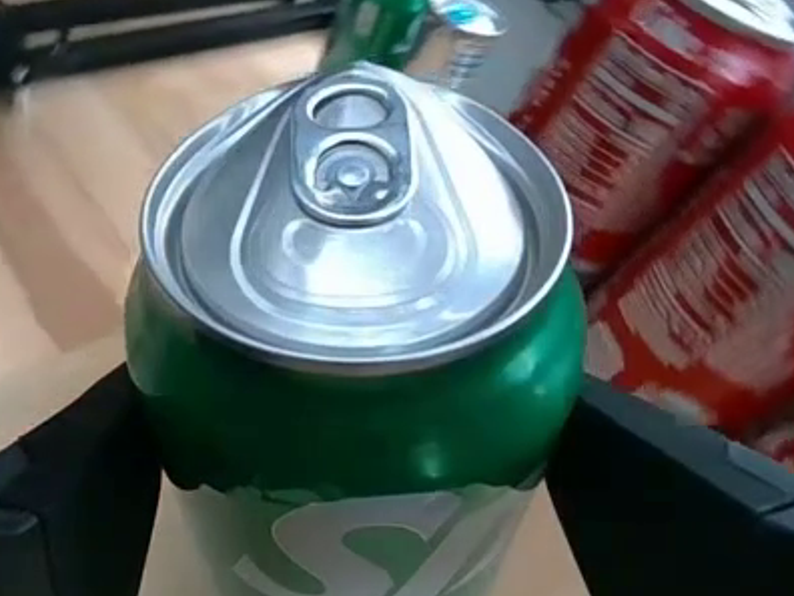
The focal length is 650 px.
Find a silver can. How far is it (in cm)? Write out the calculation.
Position in the image: (466, 23)
Edges: (426, 29), (488, 51)
Apparent size = √((488 − 426)² + (51 − 29)²) = 66 px
True size ≈ 4.4 cm
Depth = focal length × true size / apparent size = 650 × 4.4 / 66 = 43.3 cm
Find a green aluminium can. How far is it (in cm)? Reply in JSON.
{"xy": [355, 304], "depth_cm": 6.9}
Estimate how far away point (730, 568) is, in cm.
6.2
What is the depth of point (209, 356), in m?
0.070
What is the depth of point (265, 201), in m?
0.078
